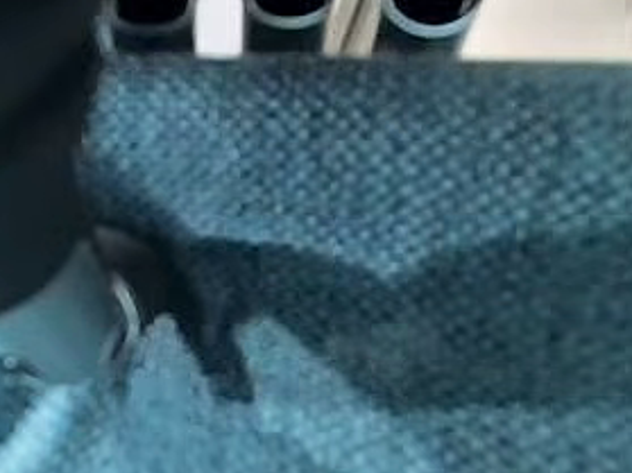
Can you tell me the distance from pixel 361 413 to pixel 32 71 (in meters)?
0.059

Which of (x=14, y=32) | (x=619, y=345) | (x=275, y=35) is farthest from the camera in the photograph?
(x=275, y=35)

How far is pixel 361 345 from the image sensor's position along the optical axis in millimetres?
96

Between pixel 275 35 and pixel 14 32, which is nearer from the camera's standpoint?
pixel 14 32

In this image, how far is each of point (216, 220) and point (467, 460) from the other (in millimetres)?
46

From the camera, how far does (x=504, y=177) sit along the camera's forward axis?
10.0 centimetres

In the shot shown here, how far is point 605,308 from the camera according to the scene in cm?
9.4

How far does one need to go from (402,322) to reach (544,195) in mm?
25

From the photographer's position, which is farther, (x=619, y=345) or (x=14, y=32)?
(x=619, y=345)

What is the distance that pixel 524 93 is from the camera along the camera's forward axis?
0.340 feet

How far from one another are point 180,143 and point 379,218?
31 millimetres

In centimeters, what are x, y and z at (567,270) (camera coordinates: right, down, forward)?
(3.2, 0.5, 9.6)

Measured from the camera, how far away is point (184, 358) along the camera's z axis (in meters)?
0.097

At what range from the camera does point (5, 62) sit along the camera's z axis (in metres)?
0.055

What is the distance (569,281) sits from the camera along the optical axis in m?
0.096

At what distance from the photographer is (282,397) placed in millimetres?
95

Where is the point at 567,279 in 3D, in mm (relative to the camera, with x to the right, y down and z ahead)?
(32, 6, 96)

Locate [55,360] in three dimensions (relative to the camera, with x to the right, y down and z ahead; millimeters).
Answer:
(-33, 16, 87)

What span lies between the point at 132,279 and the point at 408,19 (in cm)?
6.2

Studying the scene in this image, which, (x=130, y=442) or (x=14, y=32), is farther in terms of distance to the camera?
(x=130, y=442)

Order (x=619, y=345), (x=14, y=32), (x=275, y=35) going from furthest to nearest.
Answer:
(x=275, y=35), (x=619, y=345), (x=14, y=32)

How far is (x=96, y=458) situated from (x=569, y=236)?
0.069 m

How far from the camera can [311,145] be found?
10.3 centimetres
